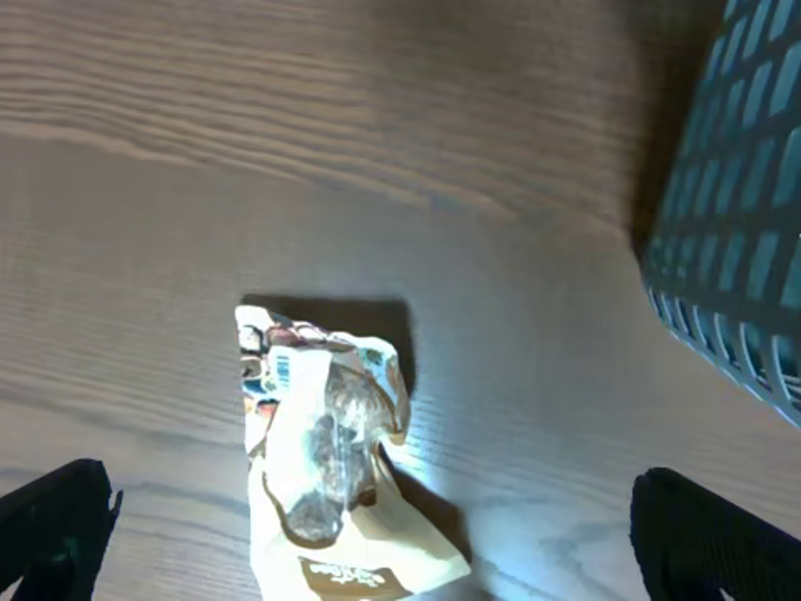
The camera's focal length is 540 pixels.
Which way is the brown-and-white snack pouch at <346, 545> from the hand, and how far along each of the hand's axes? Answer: It's 0.015 meters left, 0.216 meters down and 0.168 meters forward.
